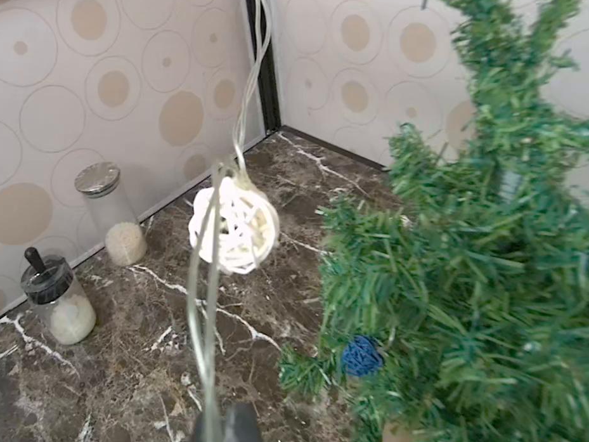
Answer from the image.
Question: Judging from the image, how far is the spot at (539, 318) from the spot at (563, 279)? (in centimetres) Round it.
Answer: 2 centimetres

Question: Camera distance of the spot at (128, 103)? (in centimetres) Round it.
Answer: 71 centimetres

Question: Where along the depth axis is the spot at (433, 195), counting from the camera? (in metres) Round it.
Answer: 0.24 metres

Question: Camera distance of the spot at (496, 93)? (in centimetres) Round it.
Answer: 20 centimetres

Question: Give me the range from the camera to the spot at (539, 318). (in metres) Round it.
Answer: 0.22 metres

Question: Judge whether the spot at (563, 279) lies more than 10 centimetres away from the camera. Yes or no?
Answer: yes

